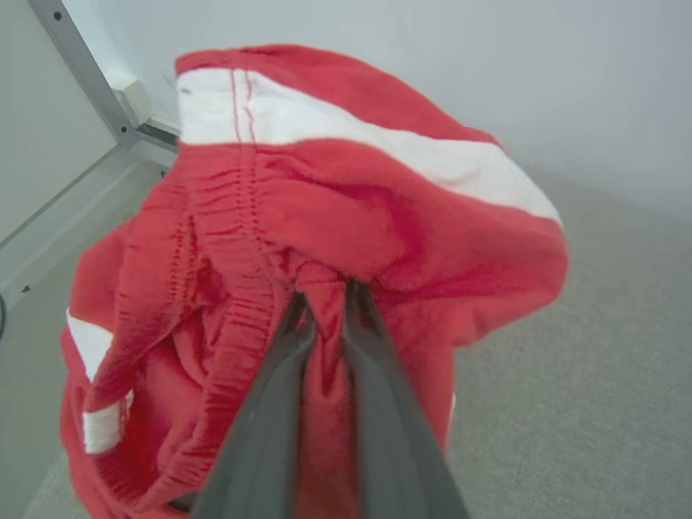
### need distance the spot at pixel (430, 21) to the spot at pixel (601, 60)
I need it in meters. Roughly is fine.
Roughly 0.18 meters

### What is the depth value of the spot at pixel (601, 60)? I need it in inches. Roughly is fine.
Roughly 15 inches

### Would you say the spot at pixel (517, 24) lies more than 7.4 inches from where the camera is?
Yep

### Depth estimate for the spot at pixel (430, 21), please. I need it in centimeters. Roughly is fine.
Roughly 42 centimeters

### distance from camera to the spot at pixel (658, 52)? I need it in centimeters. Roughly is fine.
Roughly 35 centimeters

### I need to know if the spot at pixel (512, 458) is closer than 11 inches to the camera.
Yep

